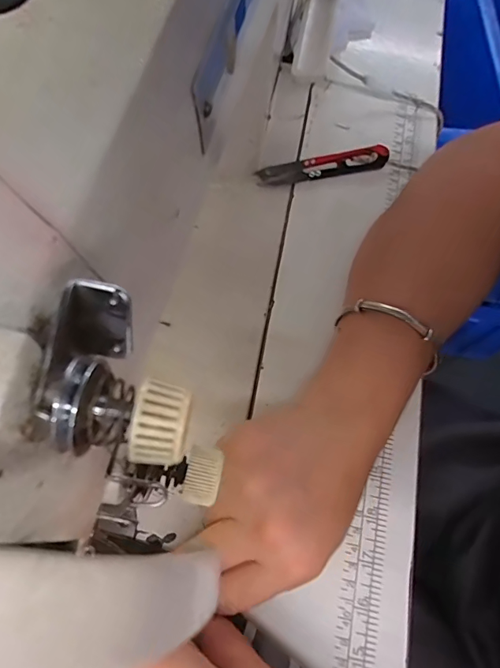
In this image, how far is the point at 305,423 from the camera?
0.24 metres

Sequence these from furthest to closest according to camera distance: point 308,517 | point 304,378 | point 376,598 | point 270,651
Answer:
point 304,378
point 376,598
point 270,651
point 308,517

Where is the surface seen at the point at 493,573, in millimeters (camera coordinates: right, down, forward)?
(213, 211, 392)

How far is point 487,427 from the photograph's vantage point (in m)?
0.46

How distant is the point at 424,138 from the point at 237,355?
264 mm

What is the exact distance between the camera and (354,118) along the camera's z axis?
39.7 centimetres

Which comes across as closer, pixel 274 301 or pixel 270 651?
pixel 270 651

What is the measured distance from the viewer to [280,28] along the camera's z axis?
369 millimetres

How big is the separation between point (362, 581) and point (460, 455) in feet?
0.81

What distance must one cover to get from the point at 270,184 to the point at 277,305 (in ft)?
0.34

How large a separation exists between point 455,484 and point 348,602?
240mm

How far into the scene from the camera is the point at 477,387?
116.9 centimetres

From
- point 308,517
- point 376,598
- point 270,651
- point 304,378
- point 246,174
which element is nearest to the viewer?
point 308,517

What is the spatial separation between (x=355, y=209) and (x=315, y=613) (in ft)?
0.93

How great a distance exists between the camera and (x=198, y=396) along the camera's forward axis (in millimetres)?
287

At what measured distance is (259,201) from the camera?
35.6 cm

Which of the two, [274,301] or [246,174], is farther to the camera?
[246,174]

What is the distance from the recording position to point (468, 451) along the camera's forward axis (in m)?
0.46

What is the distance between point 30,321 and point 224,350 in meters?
0.23

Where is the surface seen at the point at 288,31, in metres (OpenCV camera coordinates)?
(0.030, -0.240, 0.374)

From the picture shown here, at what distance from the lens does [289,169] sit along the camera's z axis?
1.205ft

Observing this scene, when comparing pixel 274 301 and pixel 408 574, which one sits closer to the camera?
pixel 408 574

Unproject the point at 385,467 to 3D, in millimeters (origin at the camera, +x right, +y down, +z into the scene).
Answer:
(86, 86, 287)
